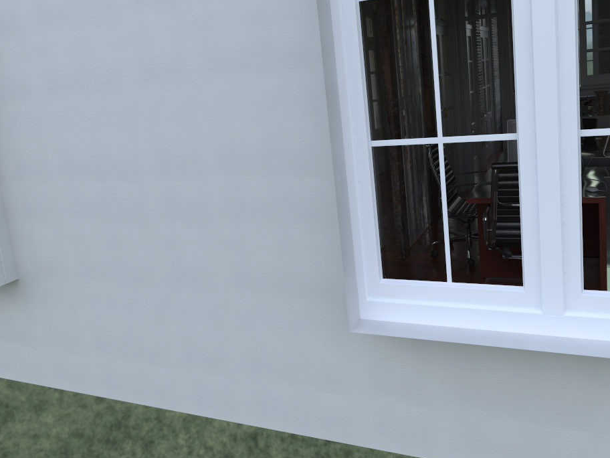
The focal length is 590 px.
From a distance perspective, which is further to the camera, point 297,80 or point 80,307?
point 80,307

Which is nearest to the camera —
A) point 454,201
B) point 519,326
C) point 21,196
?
point 519,326

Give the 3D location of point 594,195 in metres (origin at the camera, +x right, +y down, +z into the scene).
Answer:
(1.86, -0.21, 3.82)

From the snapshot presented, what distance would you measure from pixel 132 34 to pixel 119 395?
2.02m

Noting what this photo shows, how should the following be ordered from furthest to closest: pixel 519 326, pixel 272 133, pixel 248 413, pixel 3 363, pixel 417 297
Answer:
1. pixel 3 363
2. pixel 248 413
3. pixel 272 133
4. pixel 417 297
5. pixel 519 326

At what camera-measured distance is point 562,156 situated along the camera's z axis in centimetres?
199

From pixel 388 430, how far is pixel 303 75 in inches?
63.5

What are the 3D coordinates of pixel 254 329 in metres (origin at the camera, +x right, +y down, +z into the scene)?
(-0.24, 0.49, 2.91)

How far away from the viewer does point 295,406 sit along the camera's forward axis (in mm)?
2931

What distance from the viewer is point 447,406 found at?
258cm

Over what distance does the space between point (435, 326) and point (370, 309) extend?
0.27 meters

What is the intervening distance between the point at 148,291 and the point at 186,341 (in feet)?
1.08

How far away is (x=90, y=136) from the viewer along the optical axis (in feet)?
9.94

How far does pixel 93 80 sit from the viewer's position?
2.92 meters

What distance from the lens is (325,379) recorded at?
281cm

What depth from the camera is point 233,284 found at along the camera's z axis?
289 centimetres

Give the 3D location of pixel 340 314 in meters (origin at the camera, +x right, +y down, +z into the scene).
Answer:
(0.16, 0.38, 2.68)

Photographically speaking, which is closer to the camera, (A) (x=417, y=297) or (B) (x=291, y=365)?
(A) (x=417, y=297)

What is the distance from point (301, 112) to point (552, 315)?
1250 mm

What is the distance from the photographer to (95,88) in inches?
115

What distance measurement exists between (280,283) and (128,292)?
95cm

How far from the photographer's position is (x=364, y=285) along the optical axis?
2.43 meters

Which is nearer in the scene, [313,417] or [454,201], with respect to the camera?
[313,417]
